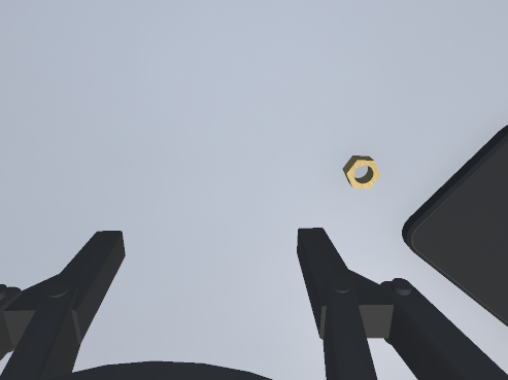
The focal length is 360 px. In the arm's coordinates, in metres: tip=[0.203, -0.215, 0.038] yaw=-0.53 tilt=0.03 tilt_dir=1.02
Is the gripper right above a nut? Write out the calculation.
Nut: pixel (365, 178)
Spot straight below the gripper: (217, 191)
Offset right in the image ≈ 0.065 m
Offset up in the image ≈ 0.007 m
Image right, in the arm's axes = (cos(yaw), sin(yaw)) = (cos(-0.53), sin(-0.53)) = (0.863, -0.506)
Image up, in the arm's axes = (-sin(yaw), cos(yaw)) = (0.506, 0.863)
Move = offset right × image right + offset up × image up = 0.065 × (0.863, -0.506) + 0.007 × (0.506, 0.863) = (0.060, -0.027) m
Goal = tip + move = (0.203, -0.215) + (0.060, -0.027) = (0.263, -0.242) m
Distance to move = √(0.060² + (-0.027)²) = 0.066 m
Lined up (within 0.02 m)? 0.066 ≥ 0.02, so no
